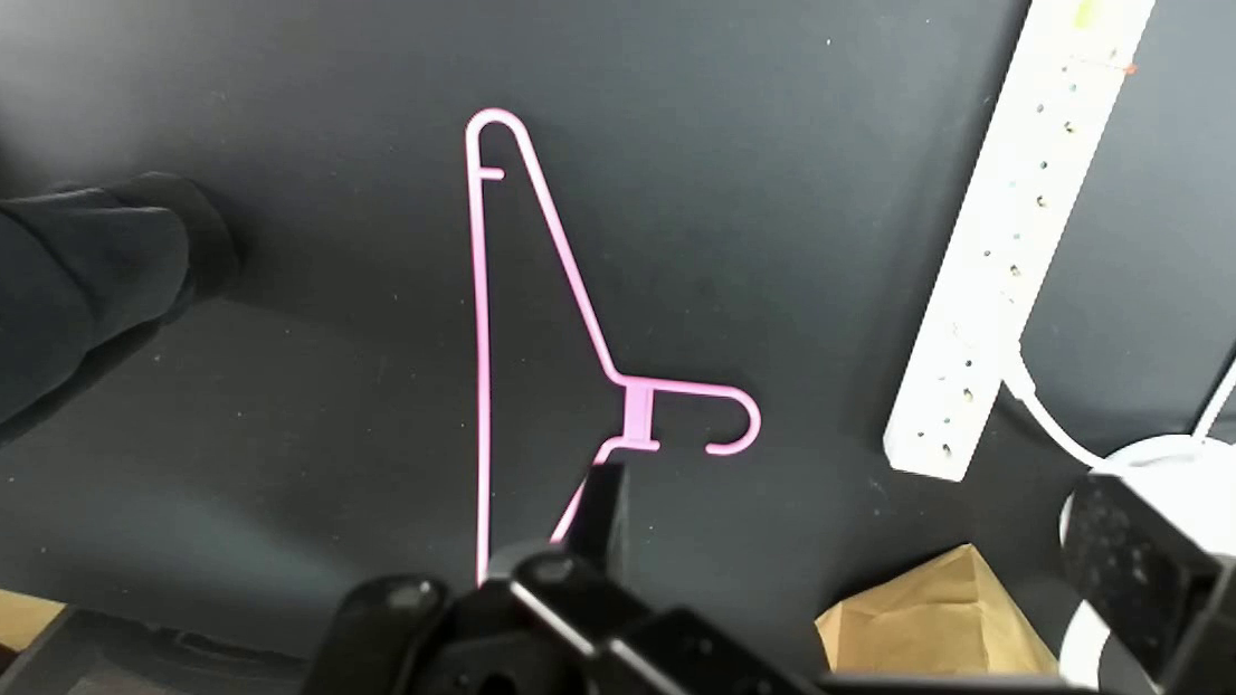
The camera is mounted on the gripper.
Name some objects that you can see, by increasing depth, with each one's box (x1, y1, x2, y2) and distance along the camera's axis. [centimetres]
- white power strip: [884, 0, 1153, 480], 44.3 cm
- white cable: [1004, 349, 1116, 474], 49.5 cm
- brown paper bag: [816, 545, 1056, 676], 54.5 cm
- pink clothes hanger: [465, 108, 761, 583], 57.5 cm

